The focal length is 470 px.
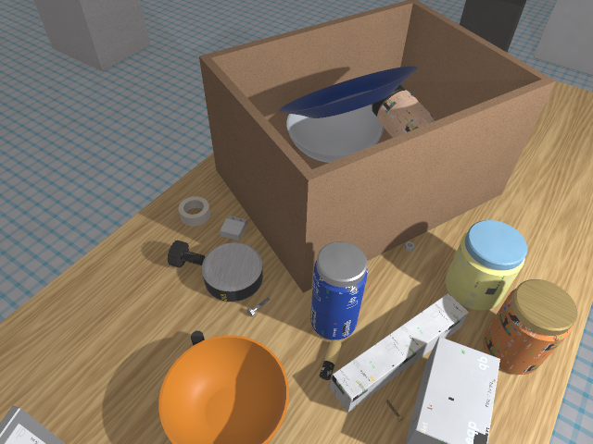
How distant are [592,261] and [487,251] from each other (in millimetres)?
249

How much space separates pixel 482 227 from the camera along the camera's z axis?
0.618 meters

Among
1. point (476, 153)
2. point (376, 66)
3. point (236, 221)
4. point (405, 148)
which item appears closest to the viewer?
point (405, 148)

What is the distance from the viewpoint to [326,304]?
1.844 ft

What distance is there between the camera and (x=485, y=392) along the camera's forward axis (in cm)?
51.0

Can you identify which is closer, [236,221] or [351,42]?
[236,221]

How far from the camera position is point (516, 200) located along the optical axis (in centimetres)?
80.4

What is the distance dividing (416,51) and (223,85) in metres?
0.395

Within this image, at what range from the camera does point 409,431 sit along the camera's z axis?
539mm

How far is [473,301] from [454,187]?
171 mm

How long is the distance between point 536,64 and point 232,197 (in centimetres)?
235.8

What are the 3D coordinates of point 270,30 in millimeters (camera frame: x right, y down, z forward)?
(-153, -1113, 2734)

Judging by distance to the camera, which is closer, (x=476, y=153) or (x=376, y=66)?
(x=476, y=153)

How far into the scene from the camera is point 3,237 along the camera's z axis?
1.679m

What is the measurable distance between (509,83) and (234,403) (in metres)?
0.591

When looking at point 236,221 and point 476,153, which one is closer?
point 476,153

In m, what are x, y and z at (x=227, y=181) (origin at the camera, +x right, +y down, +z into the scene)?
(-0.118, -0.069, 0.806)

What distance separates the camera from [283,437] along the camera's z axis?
1.783 ft

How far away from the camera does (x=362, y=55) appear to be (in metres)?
0.828

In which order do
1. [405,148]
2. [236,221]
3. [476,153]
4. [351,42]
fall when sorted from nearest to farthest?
[405,148] → [476,153] → [236,221] → [351,42]

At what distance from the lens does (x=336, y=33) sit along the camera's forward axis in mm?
766

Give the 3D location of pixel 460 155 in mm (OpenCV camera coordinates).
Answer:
(226, -91, 649)

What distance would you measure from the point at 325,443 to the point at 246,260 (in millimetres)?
259
